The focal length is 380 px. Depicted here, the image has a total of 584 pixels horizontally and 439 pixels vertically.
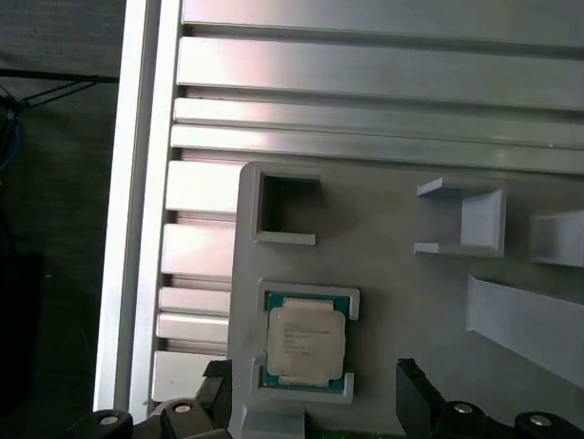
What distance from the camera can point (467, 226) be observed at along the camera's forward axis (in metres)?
0.22

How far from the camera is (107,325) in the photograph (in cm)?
23.6

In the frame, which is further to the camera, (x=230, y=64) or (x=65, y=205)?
(x=65, y=205)

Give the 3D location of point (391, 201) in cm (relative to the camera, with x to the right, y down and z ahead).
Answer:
(6.0, -1.1, 22.7)

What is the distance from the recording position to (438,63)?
23.6 cm

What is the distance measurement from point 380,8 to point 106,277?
0.24 meters

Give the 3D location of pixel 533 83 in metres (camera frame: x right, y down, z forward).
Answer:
(0.150, -0.085, 0.234)

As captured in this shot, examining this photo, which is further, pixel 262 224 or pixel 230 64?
pixel 230 64

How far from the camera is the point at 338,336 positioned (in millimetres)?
211

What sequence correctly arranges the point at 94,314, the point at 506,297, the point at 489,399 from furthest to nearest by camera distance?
the point at 94,314, the point at 489,399, the point at 506,297

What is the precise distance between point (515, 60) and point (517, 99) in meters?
0.03

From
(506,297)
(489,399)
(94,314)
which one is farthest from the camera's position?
(94,314)

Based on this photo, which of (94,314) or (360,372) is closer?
(360,372)

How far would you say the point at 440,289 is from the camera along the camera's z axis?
224 mm

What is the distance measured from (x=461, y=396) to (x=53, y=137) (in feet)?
4.09

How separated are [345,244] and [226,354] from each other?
101 mm

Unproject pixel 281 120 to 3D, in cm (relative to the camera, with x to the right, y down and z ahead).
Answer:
(-0.7, -6.2, 23.8)

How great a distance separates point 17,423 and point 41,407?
0.265 ft

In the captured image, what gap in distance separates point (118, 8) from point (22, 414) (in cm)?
122.2

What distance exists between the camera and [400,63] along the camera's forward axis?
0.24 m

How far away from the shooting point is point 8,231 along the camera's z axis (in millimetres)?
1079

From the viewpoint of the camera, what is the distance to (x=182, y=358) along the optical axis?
0.23 metres

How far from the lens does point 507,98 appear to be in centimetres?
23.4
